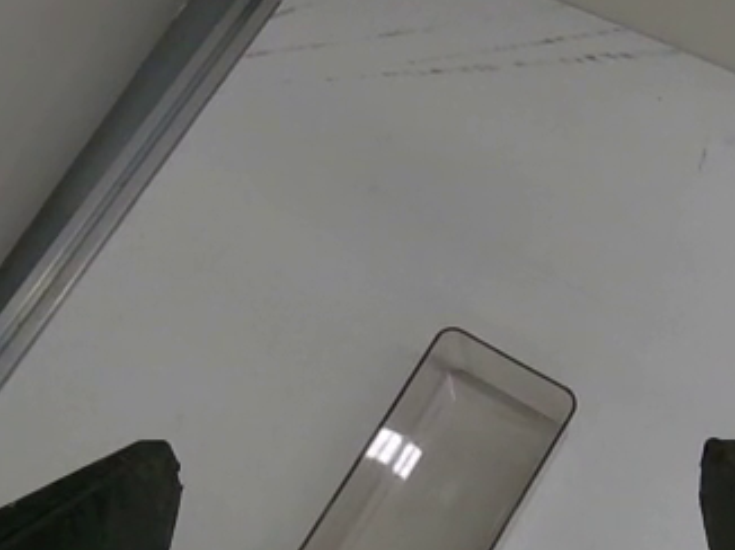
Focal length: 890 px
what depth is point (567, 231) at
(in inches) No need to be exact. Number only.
20
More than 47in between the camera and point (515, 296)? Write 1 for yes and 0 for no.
0
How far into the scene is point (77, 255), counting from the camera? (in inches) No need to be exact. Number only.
22
